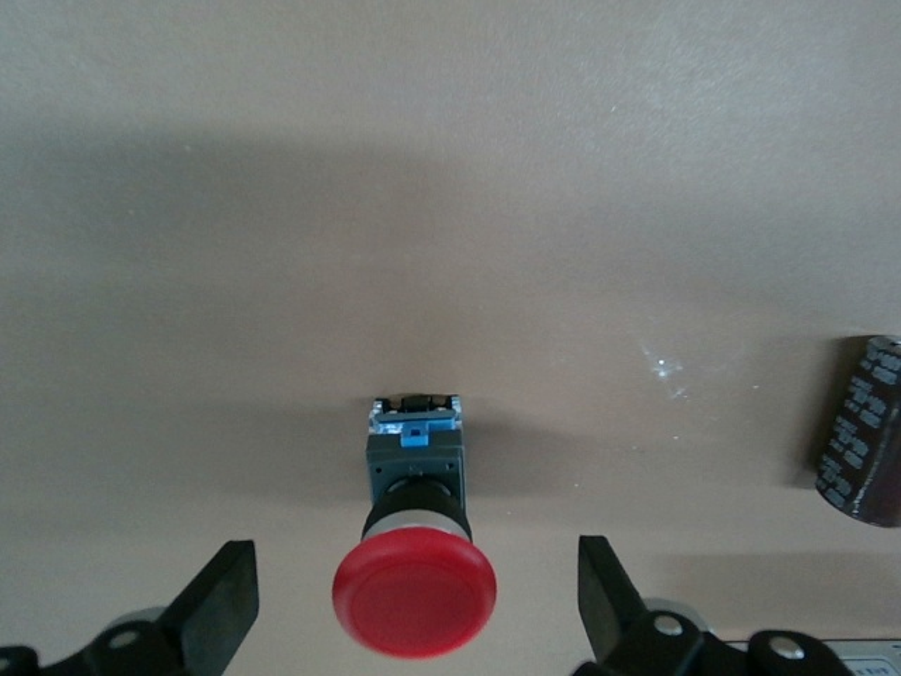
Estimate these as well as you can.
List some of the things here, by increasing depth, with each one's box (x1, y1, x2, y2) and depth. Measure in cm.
red emergency stop button: [332, 527, 496, 659], 12.3 cm
black cylindrical capacitor: [817, 337, 901, 527], 18.6 cm

